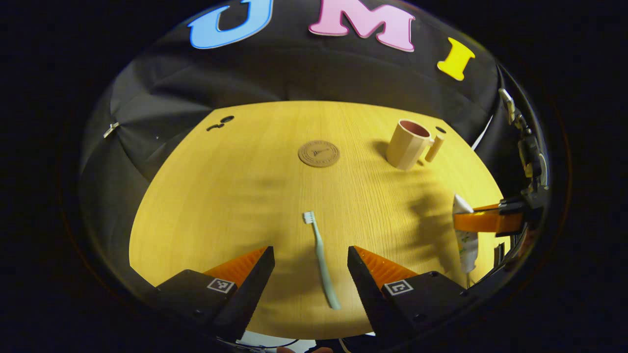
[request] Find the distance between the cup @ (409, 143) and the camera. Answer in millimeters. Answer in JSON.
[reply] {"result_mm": 278}
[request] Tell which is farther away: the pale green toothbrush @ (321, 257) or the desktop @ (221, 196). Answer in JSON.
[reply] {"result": "desktop"}
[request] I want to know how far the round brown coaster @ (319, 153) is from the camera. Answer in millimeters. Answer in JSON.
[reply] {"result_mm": 369}
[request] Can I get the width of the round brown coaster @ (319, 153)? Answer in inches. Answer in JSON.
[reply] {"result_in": 4.0}
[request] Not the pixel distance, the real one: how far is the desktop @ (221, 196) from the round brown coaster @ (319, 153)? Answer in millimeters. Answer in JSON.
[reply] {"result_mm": 248}
